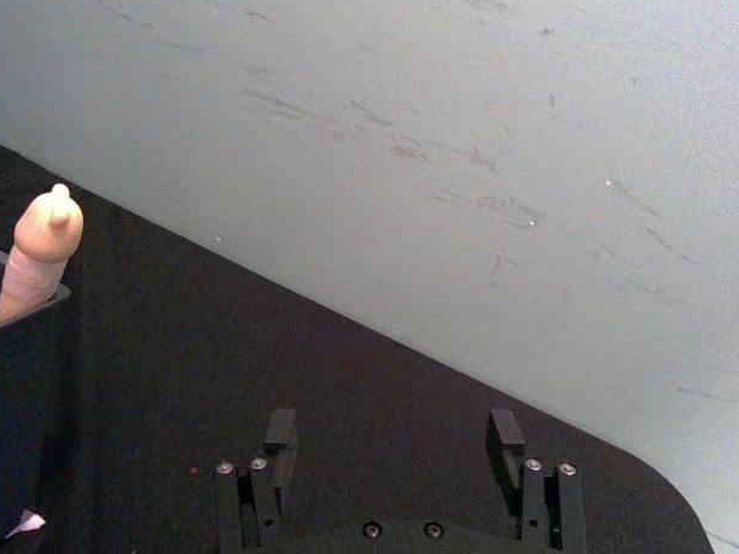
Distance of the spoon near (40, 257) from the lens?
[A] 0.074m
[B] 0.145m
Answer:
[B] 0.145m
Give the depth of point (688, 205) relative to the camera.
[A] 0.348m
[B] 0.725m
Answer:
[A] 0.348m
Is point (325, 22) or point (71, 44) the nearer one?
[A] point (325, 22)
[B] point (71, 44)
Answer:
[A] point (325, 22)
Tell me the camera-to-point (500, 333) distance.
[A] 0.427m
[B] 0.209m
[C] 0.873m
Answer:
[A] 0.427m
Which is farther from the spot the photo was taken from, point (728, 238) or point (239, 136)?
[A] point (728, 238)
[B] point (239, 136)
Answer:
[B] point (239, 136)
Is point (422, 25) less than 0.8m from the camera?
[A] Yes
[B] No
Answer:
[A] Yes
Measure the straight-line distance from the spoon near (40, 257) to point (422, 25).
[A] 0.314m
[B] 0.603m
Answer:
[A] 0.314m
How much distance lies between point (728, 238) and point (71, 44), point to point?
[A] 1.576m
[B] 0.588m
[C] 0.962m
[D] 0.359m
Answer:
[B] 0.588m
